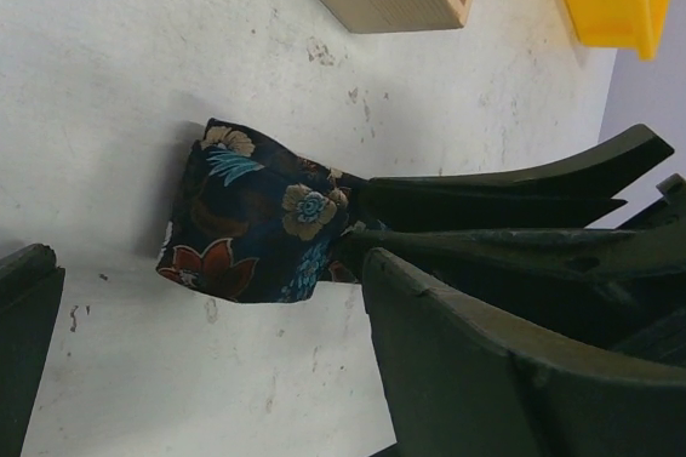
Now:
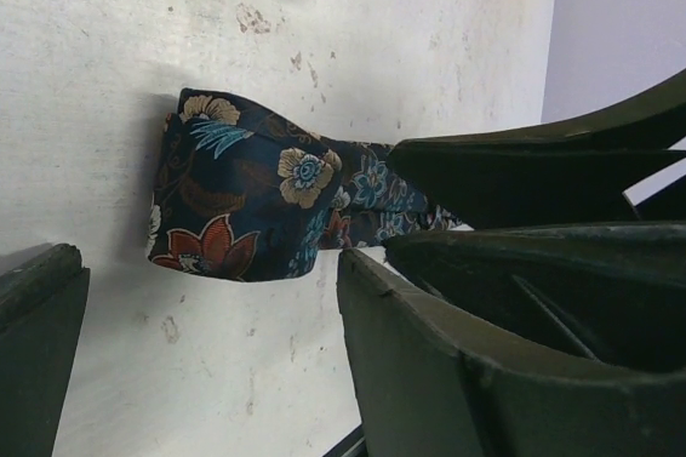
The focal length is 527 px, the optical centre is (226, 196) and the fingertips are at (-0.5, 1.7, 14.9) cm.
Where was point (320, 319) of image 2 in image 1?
[343, 338]
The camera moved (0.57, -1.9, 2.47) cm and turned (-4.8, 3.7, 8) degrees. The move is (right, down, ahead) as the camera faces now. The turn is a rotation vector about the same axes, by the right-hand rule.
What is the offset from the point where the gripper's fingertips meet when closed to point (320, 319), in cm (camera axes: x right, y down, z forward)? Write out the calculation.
In image 1: (343, 338)
Lens distortion: small
Corrected for the turn = (343, 338) rotated by (4.8, -3.7, -8) degrees = (321, 276)
Disparity in y = 276 - 319 = -43 px
Pixels from centre = 276 - 196 = 80 px
Depth = (focal length * move down - pixels from centre * move ahead) / disparity = (527 * (-1.9) - 80 * 2.47) / (-43) = (-1001.3 - 197.6) / (-43) = -1198.9 / (-43) = 27.9 cm
Right of the camera = (x - centre x) * depth / focal length = (320 - 226) * 27.9 / 527 = 5.0 cm
Down from the camera = (y - centre y) * depth / focal length = (319 - 196) * 27.9 / 527 = 6.5 cm
From the fingertips = (right, down, depth) - fingertips = (5.0, 6.5, 27.9) - (-0.5, 1.7, 14.9) = (5.5, 4.8, 13.0) cm
Between the fingers? no
